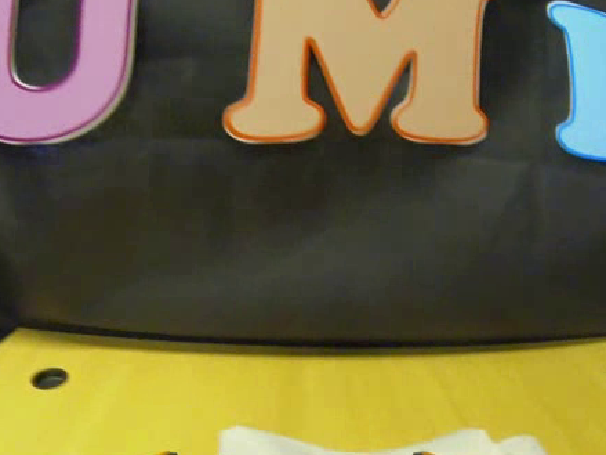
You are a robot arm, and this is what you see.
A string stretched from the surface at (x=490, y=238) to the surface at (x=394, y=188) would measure 16.4 cm.
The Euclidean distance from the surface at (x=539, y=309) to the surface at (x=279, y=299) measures 40.4 cm.
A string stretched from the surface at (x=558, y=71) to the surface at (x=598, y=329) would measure 49.2 cm.
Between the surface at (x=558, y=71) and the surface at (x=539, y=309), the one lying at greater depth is the surface at (x=539, y=309).
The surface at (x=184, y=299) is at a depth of 56.9 cm.
